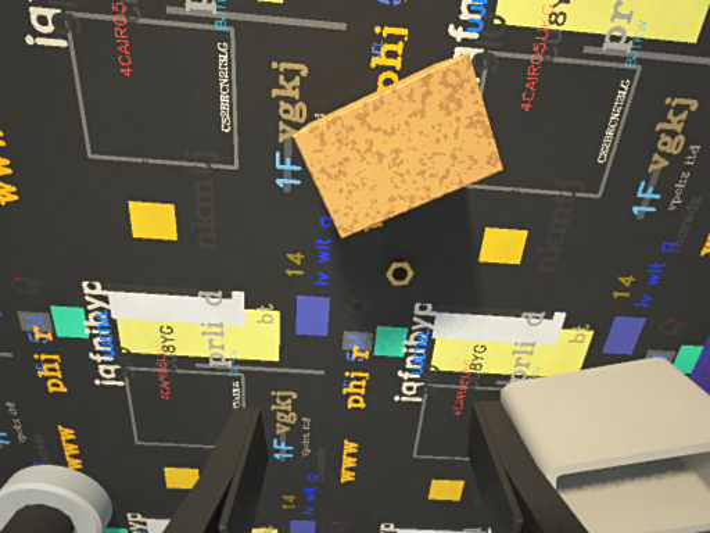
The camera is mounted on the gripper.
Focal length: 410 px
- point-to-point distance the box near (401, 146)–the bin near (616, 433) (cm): 22.9
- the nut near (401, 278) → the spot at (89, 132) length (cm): 21.1
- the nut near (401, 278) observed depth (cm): 27.9
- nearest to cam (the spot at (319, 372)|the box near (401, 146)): box near (401, 146)
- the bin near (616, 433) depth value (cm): 26.0
